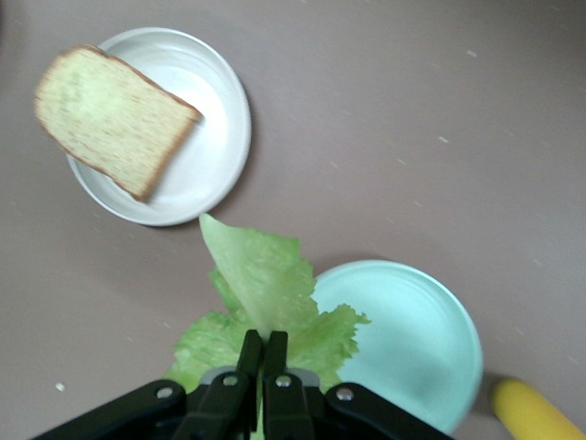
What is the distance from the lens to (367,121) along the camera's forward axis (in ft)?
1.247

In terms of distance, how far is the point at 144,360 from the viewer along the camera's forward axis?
42.4 centimetres

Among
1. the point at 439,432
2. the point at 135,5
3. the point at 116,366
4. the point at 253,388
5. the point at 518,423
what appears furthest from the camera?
the point at 116,366

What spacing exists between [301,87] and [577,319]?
14.34 inches

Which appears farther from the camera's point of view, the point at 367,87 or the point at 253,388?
the point at 367,87

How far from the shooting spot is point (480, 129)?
368mm

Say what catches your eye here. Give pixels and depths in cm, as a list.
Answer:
- lettuce (262, 294): 16.7 cm

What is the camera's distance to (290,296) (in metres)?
0.172

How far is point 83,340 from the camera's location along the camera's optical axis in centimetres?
43.0

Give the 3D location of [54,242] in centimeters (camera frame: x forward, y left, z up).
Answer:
(42.6, 27.5, -2.6)

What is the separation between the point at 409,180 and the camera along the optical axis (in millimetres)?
379

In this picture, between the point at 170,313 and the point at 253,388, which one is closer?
the point at 253,388

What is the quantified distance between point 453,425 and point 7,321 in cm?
51.2

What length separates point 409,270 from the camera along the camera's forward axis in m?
0.360

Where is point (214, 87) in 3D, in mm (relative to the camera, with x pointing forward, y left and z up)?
(387, 82, 139)

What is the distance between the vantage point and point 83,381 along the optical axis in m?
0.434

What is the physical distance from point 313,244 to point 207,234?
0.231m

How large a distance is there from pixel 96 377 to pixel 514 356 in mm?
461
